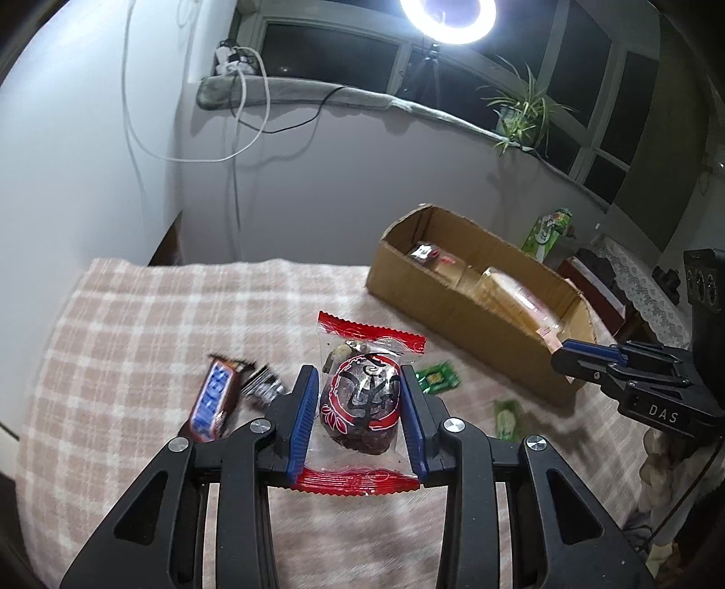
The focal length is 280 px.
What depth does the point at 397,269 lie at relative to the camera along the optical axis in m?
0.25

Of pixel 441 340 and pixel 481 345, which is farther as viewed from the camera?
pixel 441 340

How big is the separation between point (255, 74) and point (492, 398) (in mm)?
684

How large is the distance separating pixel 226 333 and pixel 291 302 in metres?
0.07

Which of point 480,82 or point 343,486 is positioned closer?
point 343,486

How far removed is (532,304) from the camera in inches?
9.54

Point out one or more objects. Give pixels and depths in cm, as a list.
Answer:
- green candy packet (437, 376): 22.2 cm
- checked cloth (136, 317): 19.1 cm
- black-and-white wrapper (263, 385): 17.6 cm
- dark round cake (360, 401): 10.0 cm

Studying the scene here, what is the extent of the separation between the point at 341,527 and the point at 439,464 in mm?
113

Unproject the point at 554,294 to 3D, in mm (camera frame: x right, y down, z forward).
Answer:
(274, -9, 317)

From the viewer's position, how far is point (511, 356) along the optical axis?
0.739 ft

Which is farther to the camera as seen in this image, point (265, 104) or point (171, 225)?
point (171, 225)

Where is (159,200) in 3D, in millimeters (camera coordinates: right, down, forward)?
(-392, -200, 423)

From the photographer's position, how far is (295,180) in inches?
23.41

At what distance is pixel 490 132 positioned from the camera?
630 mm

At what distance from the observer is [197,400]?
14.9cm

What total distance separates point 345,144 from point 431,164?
223 mm

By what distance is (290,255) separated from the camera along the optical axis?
2.410 feet

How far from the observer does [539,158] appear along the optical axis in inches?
25.25
